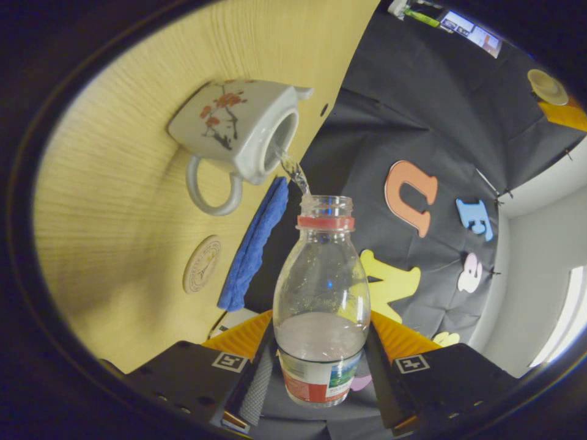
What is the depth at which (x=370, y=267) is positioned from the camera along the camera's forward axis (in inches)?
26.36

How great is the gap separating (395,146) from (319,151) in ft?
1.304

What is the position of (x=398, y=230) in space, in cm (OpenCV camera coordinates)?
(42.6, 4.9, 72.1)

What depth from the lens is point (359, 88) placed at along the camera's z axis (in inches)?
30.11

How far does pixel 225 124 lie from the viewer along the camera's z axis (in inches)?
2.95

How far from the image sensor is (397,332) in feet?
0.285

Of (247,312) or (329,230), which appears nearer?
(329,230)

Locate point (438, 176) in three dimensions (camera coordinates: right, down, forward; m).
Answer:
(0.756, -0.271, 0.822)

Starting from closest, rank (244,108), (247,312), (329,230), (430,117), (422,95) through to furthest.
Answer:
1. (244,108)
2. (329,230)
3. (247,312)
4. (422,95)
5. (430,117)

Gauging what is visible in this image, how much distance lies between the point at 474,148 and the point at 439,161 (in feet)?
1.011

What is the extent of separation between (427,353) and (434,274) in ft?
2.874

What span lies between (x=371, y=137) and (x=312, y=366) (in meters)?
0.972

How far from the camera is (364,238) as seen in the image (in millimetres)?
695

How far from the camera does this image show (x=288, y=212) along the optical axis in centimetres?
71.0

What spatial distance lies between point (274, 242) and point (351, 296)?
23.61 inches

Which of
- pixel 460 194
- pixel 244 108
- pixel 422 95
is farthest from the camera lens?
pixel 460 194

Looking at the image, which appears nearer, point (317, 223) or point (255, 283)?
point (317, 223)

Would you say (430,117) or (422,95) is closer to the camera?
(422,95)

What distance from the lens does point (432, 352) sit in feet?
0.178

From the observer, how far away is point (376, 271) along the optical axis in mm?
666

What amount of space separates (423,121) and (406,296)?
101.6 centimetres

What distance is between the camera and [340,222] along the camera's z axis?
9.9cm

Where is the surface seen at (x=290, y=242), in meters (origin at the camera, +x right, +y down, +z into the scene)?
(-0.013, 0.090, 0.680)
